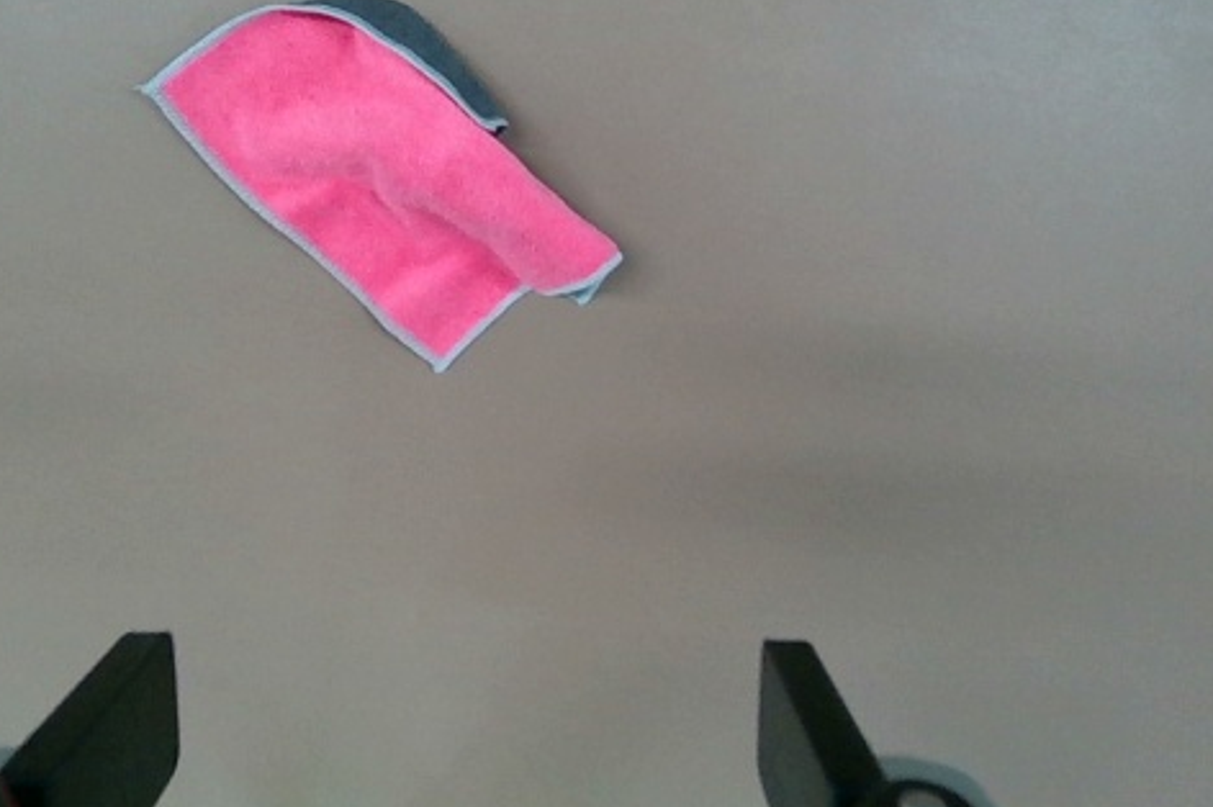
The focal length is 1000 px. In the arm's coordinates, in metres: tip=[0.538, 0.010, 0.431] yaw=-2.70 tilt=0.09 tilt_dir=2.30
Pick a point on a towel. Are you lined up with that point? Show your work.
Towel: at (335, 111)
Spot straight below the gripper: (498, 254)
Gap right in the picture: about -0.089 m
Gap up in the picture: about 0.082 m
Picture right, in the arm's axes = (cos(yaw), sin(yaw)) = (cos(-2.70), sin(-2.70)) = (-0.904, -0.427)
Picture up, in the arm's axes = (-sin(yaw), cos(yaw)) = (0.427, -0.904)
Move = gap right * picture right + gap up * picture up = -0.089 * (-0.904, -0.427) + 0.082 * (0.427, -0.904) = (0.115, -0.036) m
Goal = tip + move = (0.538, 0.010) + (0.115, -0.036) = (0.653, -0.026) m
Length of the move = sqrt(0.115^2 + (-0.036)^2) = 0.121 m
Lined up (within 0.02 m)? 0.121 >= 0.02, so no
